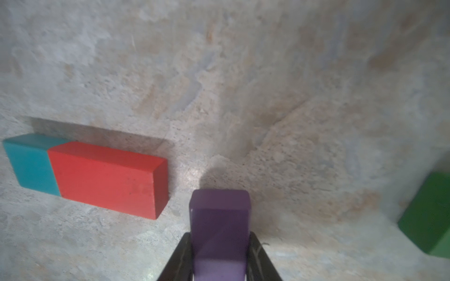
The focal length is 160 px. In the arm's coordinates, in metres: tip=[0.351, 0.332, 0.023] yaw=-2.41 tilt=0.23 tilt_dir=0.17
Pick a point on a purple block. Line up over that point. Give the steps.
Purple block: pixel (219, 208)
Going straight down, the gripper lands at: (219, 237)
Offset right in the image ≈ 0.001 m
Offset up in the image ≈ 0.028 m
Image right, in the arm's axes = (cos(yaw), sin(yaw)) = (cos(-2.41), sin(-2.41)) = (-0.744, -0.668)
Image up, in the arm's axes = (-sin(yaw), cos(yaw)) = (0.668, -0.744)
Move = offset right × image right + offset up × image up = 0.001 × (-0.744, -0.668) + 0.028 × (0.668, -0.744) = (0.018, -0.021) m
Target = tip + move = (0.351, 0.332) + (0.018, -0.021) = (0.369, 0.311) m
Distance to move = √(0.018² + (-0.021)²) = 0.028 m
Lined up to begin with (within 0.02 m)? 0.028 ≥ 0.02, so no
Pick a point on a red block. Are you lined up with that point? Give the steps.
Red block: pixel (116, 179)
Going straight down, the gripper lands at: (219, 237)
Offset right in the image ≈ -0.052 m
Offset up in the image ≈ 0.038 m
Image right, in the arm's axes = (cos(yaw), sin(yaw)) = (cos(-2.41), sin(-2.41)) = (-0.744, -0.668)
Image up, in the arm's axes = (-sin(yaw), cos(yaw)) = (0.668, -0.744)
Move = offset right × image right + offset up × image up = -0.052 × (-0.744, -0.668) + 0.038 × (0.668, -0.744) = (0.064, 0.006) m
Target = tip + move = (0.351, 0.332) + (0.064, 0.006) = (0.415, 0.338) m
Distance to move = √(0.064² + 0.006²) = 0.064 m
Lined up (within 0.02 m)? 0.064 ≥ 0.02, so no
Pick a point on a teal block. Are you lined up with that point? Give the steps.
Teal block: pixel (35, 163)
Going straight down, the gripper lands at: (219, 237)
Offset right in the image ≈ -0.104 m
Offset up in the image ≈ 0.042 m
Image right, in the arm's axes = (cos(yaw), sin(yaw)) = (cos(-2.41), sin(-2.41)) = (-0.744, -0.668)
Image up, in the arm's axes = (-sin(yaw), cos(yaw)) = (0.668, -0.744)
Move = offset right × image right + offset up × image up = -0.104 × (-0.744, -0.668) + 0.042 × (0.668, -0.744) = (0.105, 0.038) m
Target = tip + move = (0.351, 0.332) + (0.105, 0.038) = (0.456, 0.370) m
Distance to move = √(0.105² + 0.038²) = 0.112 m
Lined up (within 0.02 m)? 0.112 ≥ 0.02, so no
